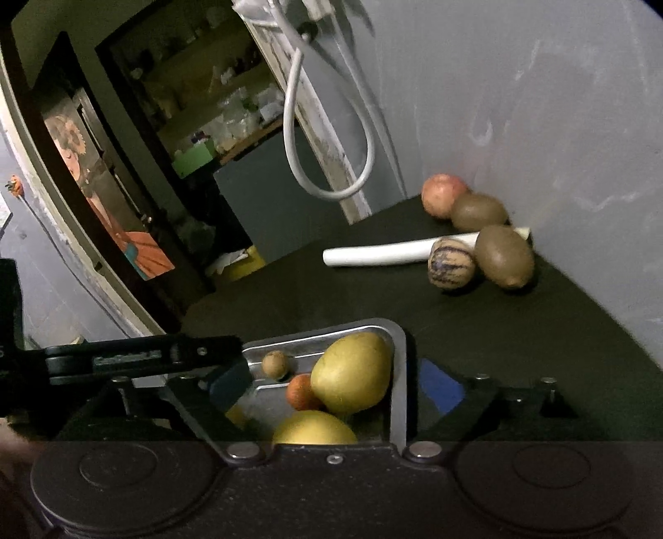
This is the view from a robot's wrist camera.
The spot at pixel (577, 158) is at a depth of 0.162 m.
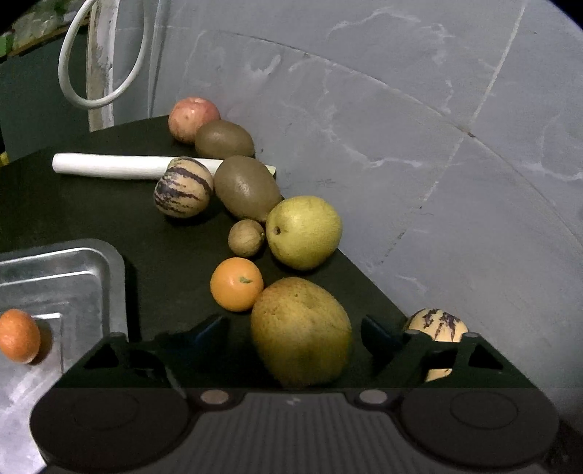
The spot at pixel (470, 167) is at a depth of 0.138 m.
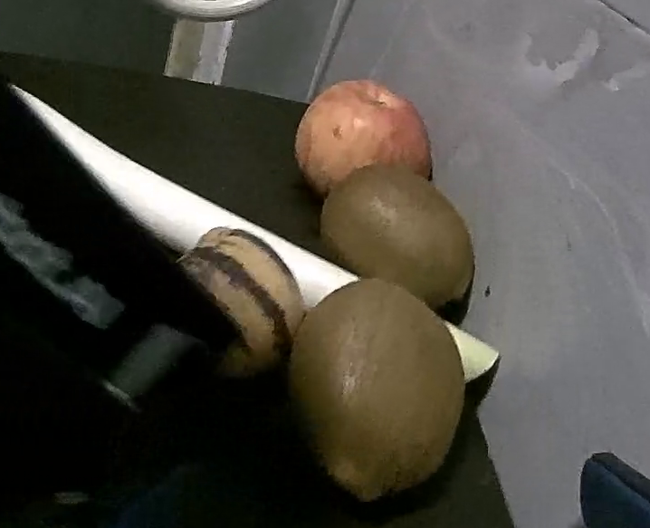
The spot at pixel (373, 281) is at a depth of 0.204 m.
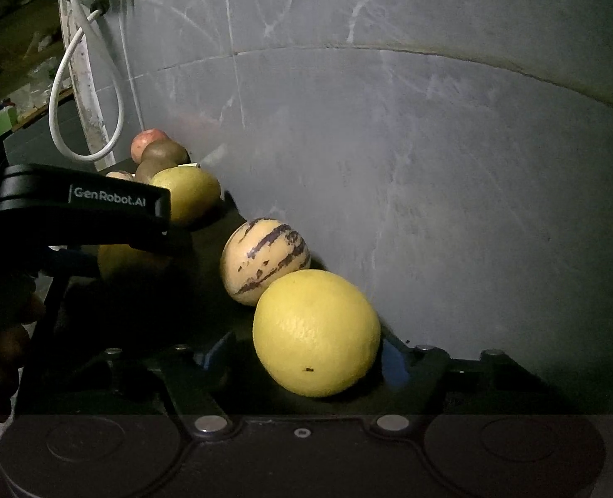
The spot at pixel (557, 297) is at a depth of 0.082 m.
